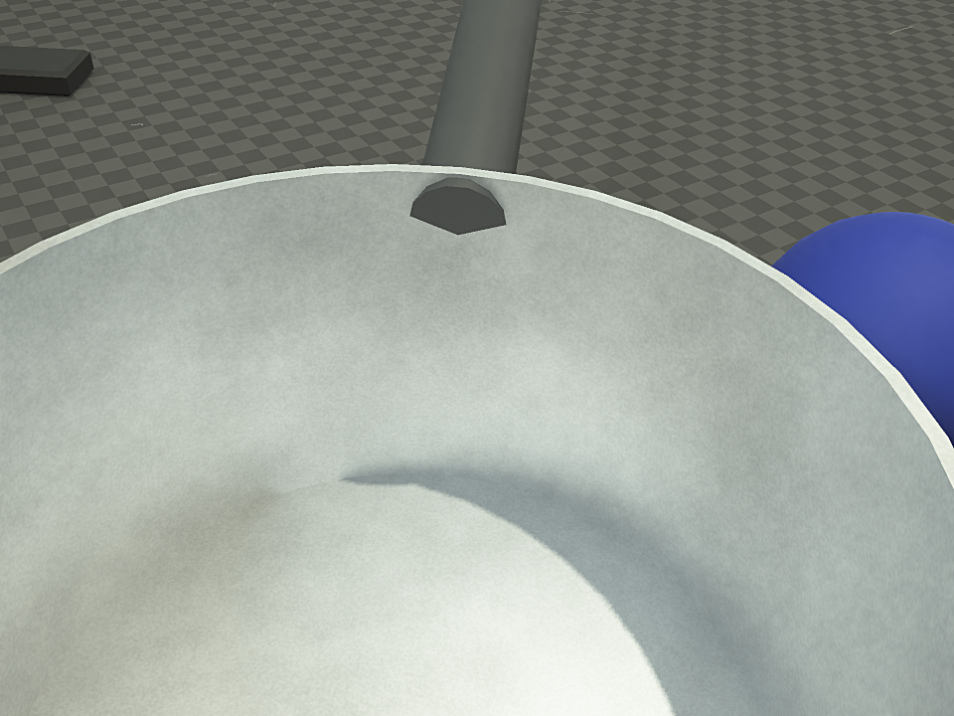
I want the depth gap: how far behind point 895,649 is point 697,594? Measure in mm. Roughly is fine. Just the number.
78
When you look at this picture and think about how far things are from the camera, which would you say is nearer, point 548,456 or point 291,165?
point 548,456
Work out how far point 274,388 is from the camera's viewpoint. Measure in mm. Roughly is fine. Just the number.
226
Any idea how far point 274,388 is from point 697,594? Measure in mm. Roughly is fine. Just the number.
113
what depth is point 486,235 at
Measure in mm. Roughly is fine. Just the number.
206
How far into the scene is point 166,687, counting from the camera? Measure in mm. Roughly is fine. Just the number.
204
